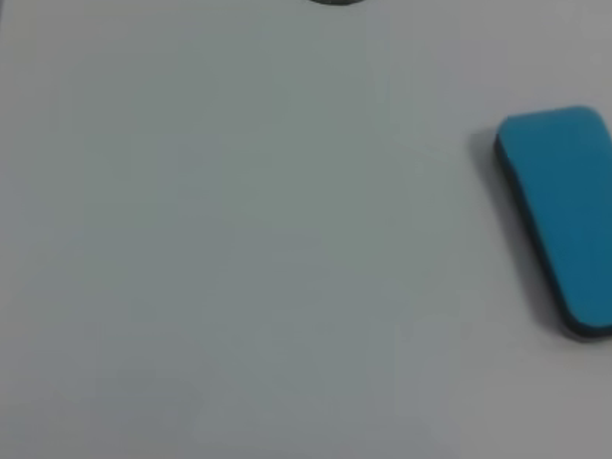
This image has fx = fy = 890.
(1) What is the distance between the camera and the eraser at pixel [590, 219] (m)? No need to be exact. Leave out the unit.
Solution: 0.46
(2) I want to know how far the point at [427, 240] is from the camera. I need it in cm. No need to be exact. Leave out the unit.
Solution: 48
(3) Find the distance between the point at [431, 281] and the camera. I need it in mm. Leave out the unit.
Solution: 469
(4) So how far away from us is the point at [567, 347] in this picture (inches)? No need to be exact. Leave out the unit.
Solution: 18
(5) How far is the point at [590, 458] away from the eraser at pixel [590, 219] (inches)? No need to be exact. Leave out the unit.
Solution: 5
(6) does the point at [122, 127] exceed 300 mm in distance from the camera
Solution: Yes.
